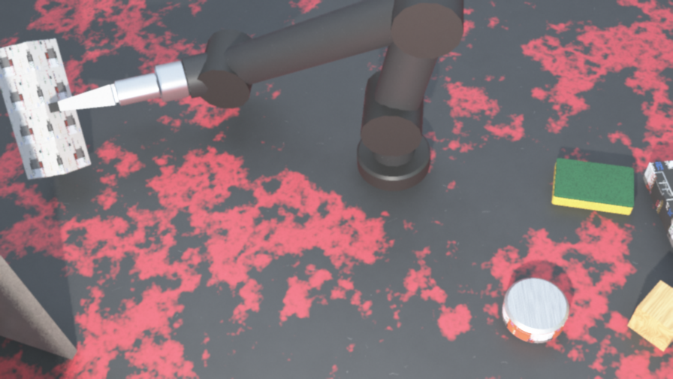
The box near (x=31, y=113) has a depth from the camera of one hundred thirteen centimetres.
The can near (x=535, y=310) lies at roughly ninety-eight centimetres from the camera.
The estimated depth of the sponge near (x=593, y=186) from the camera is one hundred eleven centimetres.
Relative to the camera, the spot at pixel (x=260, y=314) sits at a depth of one hundred four centimetres.
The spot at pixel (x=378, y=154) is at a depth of one hundred fourteen centimetres.
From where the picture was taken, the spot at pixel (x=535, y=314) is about ninety-eight centimetres away.
